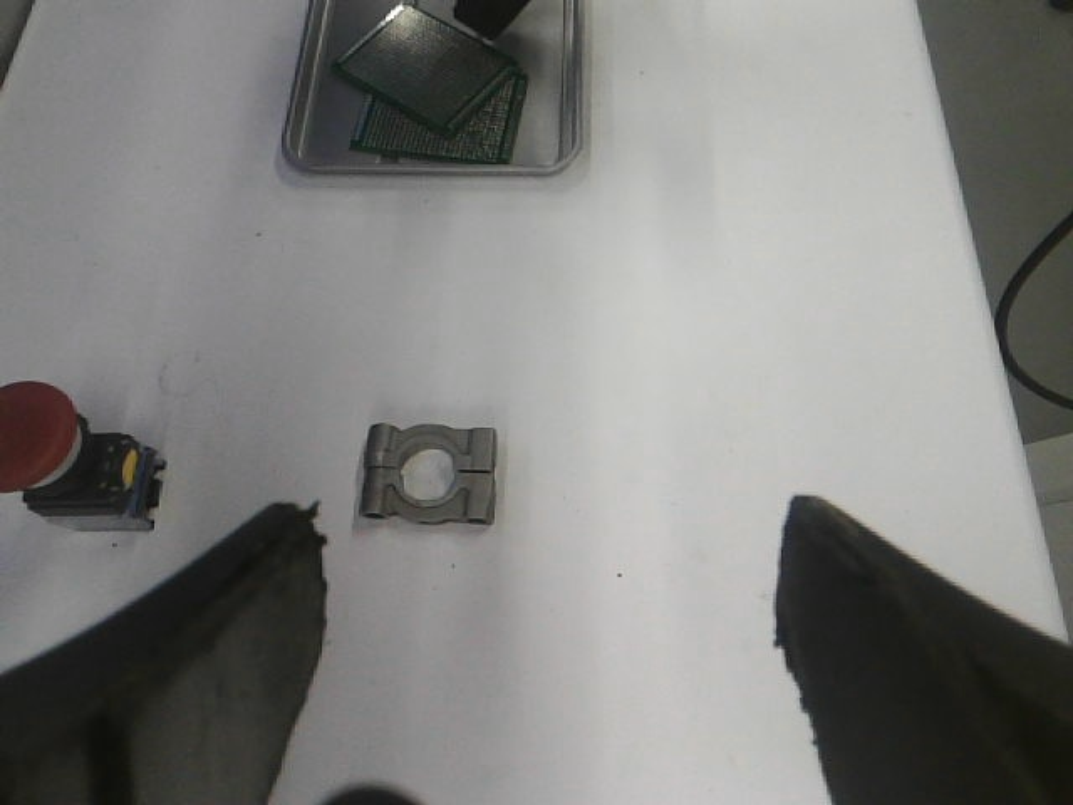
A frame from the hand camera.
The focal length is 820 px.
Prompt: Can you measure the grey metal clamp block at (431, 475) to the red mushroom-head push button at (67, 462)? Roughly is fine. Tell me briefly.
Response: About 129mm apart.

Prompt: How wide is the grey metal clamp block at (431, 475) from the gripper's point of view? Roughly is fine. Tell me briefly.
Response: About 51mm across.

Prompt: Which is the closer of the two, the grey metal clamp block at (431, 475) or the red mushroom-head push button at (67, 462)? Answer in a sentence.
Response: The nearer one is the red mushroom-head push button.

